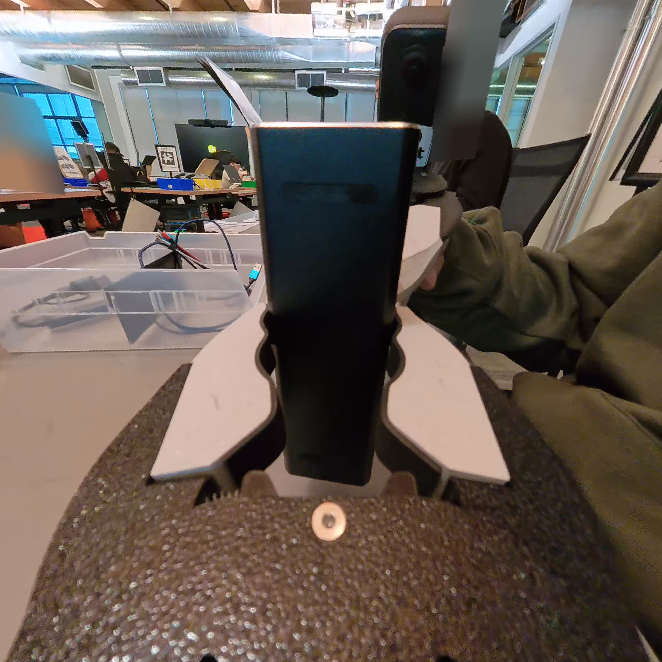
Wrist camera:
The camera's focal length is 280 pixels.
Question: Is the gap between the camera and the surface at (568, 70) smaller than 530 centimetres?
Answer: Yes

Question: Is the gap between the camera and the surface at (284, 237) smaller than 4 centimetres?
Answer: No

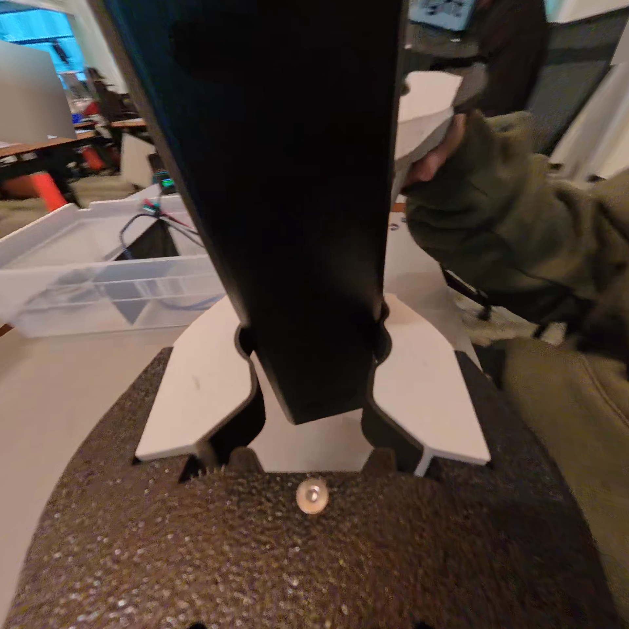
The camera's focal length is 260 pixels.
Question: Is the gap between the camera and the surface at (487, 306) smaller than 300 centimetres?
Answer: Yes

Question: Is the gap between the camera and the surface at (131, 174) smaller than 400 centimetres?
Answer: Yes

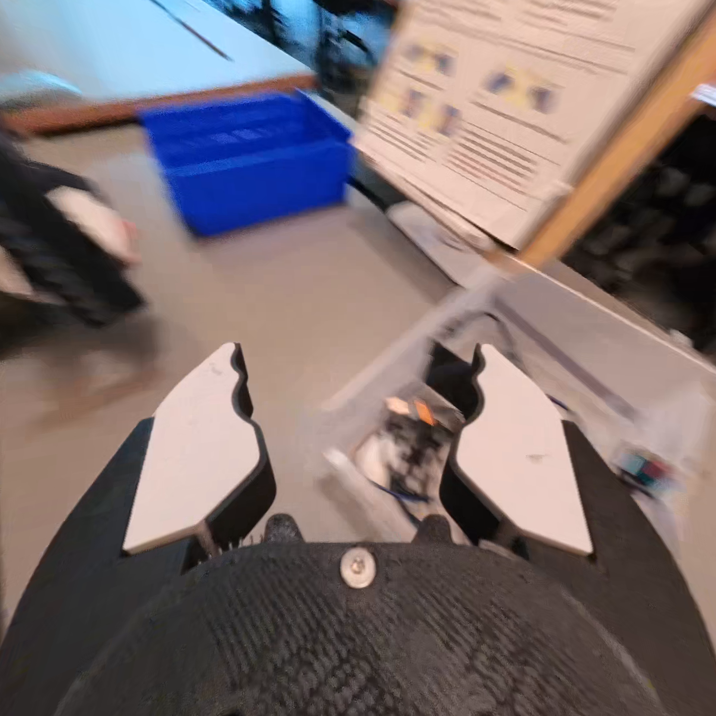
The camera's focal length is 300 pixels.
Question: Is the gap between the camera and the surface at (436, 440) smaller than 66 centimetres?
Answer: Yes

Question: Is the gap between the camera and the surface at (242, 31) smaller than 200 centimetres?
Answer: Yes

